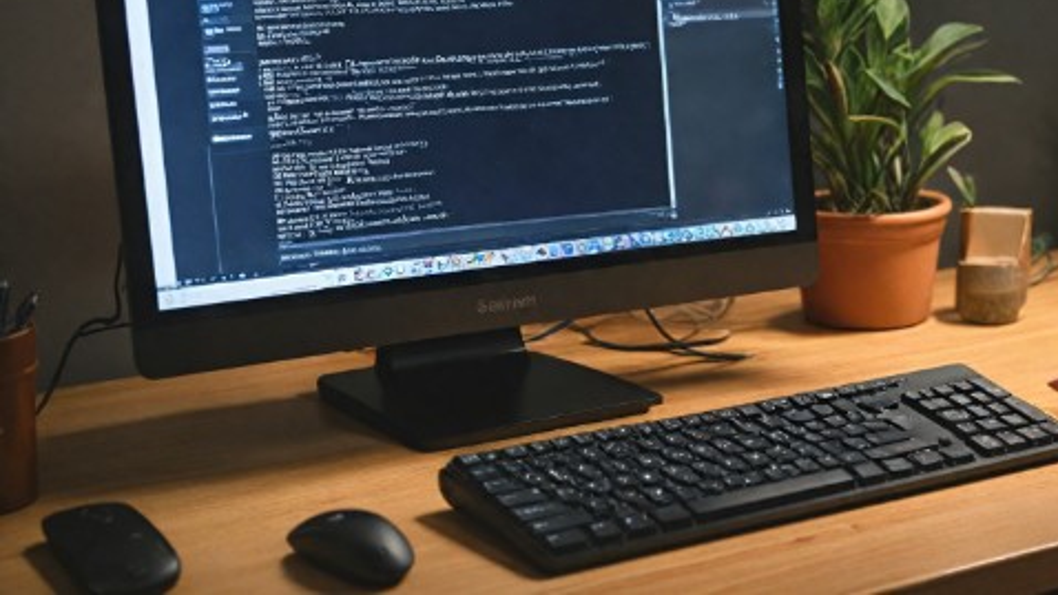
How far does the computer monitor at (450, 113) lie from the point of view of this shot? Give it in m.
The camera is 1.699 meters from the computer monitor at (450, 113).
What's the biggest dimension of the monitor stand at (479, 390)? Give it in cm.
Looks like 24.5 centimeters.
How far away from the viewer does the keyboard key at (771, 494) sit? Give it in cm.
Estimated at 154.2 centimeters.
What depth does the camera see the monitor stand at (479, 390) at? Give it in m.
Close to 1.733 meters.
